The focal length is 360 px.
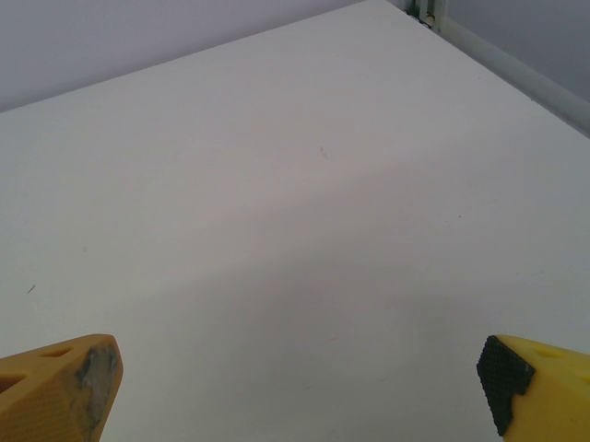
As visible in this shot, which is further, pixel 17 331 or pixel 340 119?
pixel 340 119

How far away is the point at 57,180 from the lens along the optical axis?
28.7 cm

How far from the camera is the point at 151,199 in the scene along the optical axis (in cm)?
25.4

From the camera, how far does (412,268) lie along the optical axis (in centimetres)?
18.7

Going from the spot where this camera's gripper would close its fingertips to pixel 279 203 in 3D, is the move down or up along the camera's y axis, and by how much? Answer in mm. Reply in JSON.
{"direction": "up", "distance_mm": 46}

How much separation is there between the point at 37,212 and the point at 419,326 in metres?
0.275

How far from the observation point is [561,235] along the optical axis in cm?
18.5

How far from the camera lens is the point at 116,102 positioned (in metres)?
0.357

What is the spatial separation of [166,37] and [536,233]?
1.329ft

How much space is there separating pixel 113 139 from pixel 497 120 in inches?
12.11

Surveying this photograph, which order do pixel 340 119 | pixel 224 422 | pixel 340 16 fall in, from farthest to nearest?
pixel 340 16 > pixel 340 119 > pixel 224 422

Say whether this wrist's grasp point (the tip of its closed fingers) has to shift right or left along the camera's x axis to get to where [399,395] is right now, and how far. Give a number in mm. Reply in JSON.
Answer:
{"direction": "right", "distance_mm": 42}

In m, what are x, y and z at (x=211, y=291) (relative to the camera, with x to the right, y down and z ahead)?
(-0.047, 0.039, 0.197)

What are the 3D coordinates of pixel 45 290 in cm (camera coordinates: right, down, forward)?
(-15.3, 4.3, 21.6)

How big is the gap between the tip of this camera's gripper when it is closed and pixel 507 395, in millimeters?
50

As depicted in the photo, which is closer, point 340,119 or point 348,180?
point 348,180

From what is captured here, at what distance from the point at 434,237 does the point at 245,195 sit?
12.1cm

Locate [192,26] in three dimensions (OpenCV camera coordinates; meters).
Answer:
(-0.117, -0.217, 0.399)

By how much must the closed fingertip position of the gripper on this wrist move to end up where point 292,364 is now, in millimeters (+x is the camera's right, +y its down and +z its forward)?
(-3, 30, 72)

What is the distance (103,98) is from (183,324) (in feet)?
0.955

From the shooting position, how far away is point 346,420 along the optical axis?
147 millimetres

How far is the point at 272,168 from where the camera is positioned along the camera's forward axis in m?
0.256

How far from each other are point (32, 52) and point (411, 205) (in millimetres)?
415

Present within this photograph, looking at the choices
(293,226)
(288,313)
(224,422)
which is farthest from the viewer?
(293,226)

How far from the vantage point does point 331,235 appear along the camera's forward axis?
0.209 meters

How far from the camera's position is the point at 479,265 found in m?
0.182
